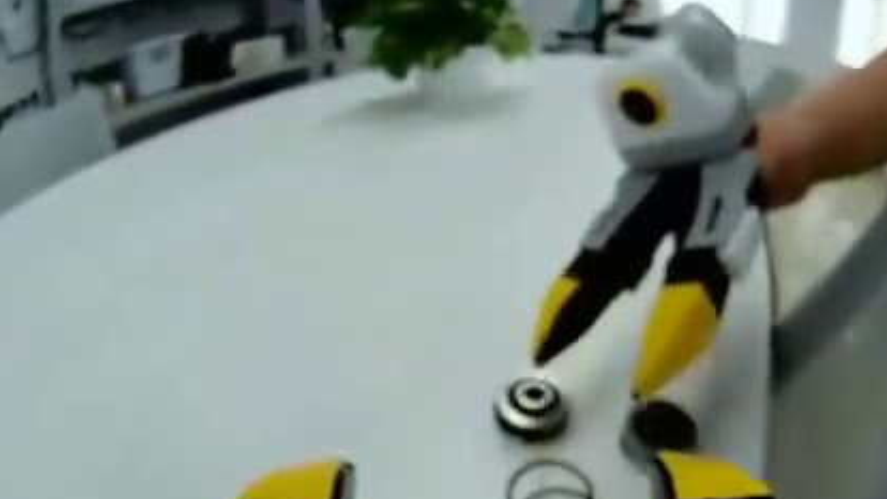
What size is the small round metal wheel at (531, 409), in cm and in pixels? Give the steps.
Real size ≈ 4.0 cm
Edge pixels: (495, 409), (568, 409)
Size in the image = 568 − 495 = 73 px
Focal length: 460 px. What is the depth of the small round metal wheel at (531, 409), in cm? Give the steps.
Distance from the camera = focal length × real size / size in the image = 460 × 4.0 / 73 = 25.2 cm
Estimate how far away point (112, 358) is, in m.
0.27
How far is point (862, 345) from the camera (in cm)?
22.5
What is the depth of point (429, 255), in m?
0.41
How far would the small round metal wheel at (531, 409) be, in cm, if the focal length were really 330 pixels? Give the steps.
Distance from the camera = focal length × real size / size in the image = 330 × 4.0 / 73 = 18.1 cm
